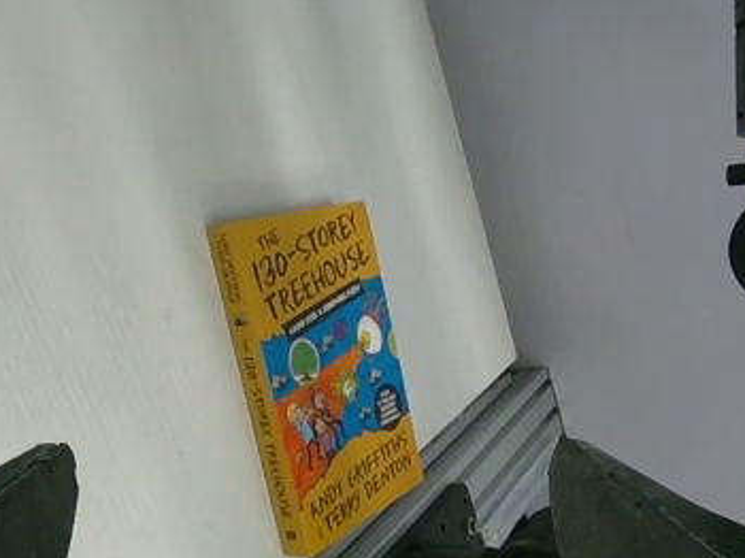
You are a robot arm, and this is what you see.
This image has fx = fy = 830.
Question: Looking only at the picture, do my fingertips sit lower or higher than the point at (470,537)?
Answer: higher

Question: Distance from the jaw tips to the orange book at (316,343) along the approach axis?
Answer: 25.2cm

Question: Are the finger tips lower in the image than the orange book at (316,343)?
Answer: yes

